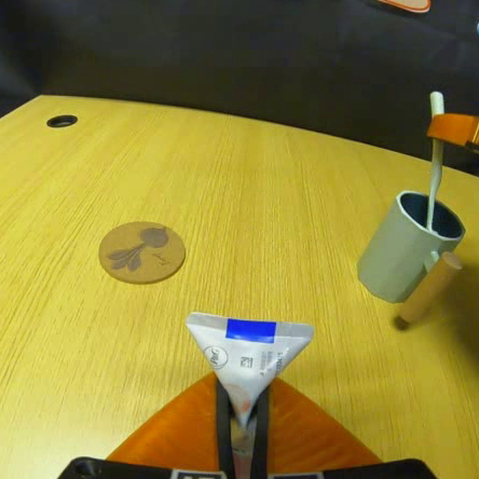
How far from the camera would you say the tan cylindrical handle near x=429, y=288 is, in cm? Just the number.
25
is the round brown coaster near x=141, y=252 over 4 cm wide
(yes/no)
yes
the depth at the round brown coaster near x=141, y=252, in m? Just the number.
0.32
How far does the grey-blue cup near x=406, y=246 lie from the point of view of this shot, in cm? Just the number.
28
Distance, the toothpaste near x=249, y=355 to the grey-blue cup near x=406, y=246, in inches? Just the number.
8
